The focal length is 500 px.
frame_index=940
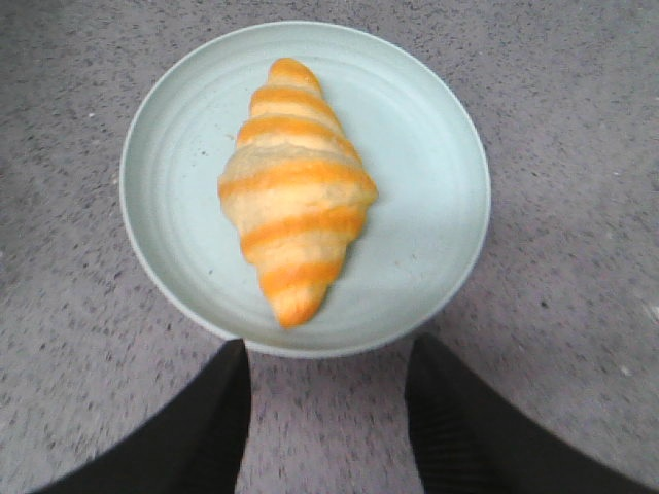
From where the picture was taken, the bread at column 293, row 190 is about 25.0 cm away.
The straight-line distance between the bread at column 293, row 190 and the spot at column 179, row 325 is 9.4 cm.
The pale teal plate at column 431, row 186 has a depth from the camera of 30.6 cm.
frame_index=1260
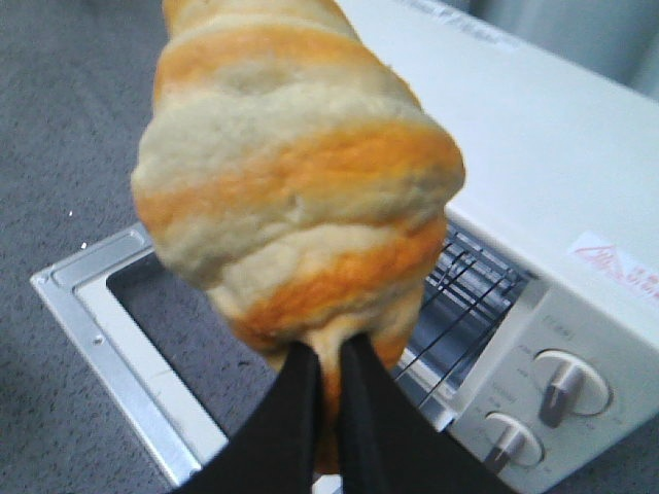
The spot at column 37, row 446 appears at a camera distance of 33.6 cm.
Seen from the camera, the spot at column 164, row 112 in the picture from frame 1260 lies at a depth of 11.5 cm.
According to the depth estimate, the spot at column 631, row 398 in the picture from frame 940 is 28.1 cm from the camera.
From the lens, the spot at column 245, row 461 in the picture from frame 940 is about 24.6 cm away.
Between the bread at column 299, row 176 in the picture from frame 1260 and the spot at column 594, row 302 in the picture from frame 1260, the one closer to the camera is the bread at column 299, row 176 in the picture from frame 1260.
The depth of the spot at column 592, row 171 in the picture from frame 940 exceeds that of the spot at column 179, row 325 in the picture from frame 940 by 6.9 cm.
